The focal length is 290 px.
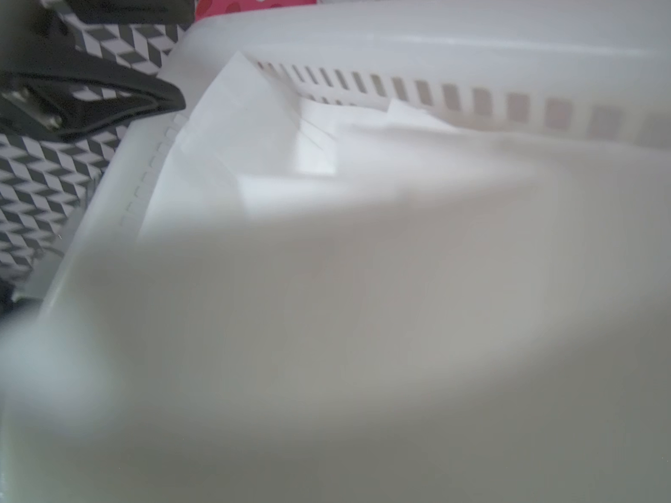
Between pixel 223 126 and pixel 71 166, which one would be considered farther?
pixel 71 166

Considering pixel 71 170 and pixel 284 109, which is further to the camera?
pixel 71 170

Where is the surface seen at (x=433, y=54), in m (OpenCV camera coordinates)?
(0.044, -0.082, 0.127)

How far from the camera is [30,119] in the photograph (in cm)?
18.6

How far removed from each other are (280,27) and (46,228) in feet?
2.198

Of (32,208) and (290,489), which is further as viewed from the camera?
(32,208)

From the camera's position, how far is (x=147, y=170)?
0.674 ft

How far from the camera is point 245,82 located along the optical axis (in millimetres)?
202

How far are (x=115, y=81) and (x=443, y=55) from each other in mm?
182

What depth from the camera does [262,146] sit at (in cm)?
20.3

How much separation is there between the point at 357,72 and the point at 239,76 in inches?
3.43

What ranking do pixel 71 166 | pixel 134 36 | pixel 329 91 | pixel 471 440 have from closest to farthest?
pixel 471 440 < pixel 329 91 < pixel 134 36 < pixel 71 166

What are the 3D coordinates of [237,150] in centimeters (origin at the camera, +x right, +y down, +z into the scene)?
(-6.6, -6.4, 20.4)

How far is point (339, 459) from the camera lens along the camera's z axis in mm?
156

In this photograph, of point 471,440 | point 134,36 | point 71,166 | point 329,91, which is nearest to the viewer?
point 471,440

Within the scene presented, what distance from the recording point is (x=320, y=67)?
0.583ft

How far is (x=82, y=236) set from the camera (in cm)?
19.7

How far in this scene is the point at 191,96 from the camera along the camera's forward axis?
209 millimetres

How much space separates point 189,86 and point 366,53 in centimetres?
13.3

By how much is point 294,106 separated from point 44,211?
2.070ft

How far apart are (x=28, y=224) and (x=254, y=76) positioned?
2.126 feet

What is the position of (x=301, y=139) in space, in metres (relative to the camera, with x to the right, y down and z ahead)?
(-0.022, -0.071, 0.200)

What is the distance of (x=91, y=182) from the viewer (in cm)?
55.4
